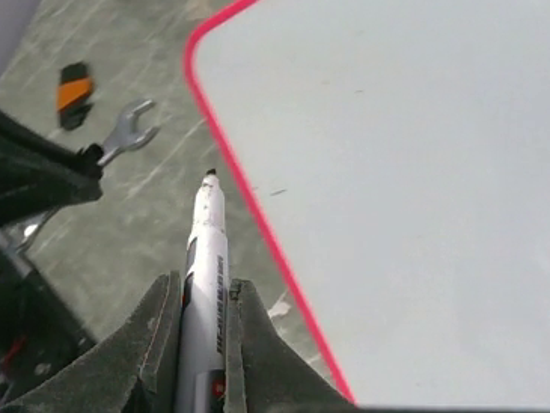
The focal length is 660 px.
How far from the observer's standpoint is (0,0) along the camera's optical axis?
2.531ft

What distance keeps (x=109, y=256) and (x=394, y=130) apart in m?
0.353

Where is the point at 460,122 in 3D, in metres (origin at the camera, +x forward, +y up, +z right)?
(0.317, 0.040, 0.087)

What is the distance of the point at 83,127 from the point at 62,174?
28.0 centimetres

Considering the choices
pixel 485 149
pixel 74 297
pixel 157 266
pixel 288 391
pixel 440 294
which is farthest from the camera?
pixel 74 297

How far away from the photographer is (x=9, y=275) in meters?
0.643

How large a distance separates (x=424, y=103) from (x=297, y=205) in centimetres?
8.8

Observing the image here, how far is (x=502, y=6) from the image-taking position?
294mm

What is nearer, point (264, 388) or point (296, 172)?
point (264, 388)

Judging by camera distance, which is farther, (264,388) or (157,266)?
(157,266)

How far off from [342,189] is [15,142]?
20.0 cm

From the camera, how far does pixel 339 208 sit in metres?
0.353

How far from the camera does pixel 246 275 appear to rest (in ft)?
1.676

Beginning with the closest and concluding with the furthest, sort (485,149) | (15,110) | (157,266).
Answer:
(485,149)
(157,266)
(15,110)

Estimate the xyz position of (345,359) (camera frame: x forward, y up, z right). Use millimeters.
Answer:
(379, -88, 40)

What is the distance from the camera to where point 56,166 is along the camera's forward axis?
40.0 centimetres

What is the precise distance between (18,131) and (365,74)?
0.213 metres

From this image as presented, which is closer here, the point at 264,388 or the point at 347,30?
the point at 264,388

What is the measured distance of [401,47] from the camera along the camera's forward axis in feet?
1.037

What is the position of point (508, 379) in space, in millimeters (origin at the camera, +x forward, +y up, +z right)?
(348, -90, 121)

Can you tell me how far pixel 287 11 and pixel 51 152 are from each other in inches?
6.91

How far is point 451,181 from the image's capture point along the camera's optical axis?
32.7 cm

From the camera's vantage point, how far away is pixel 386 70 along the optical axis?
12.67 inches
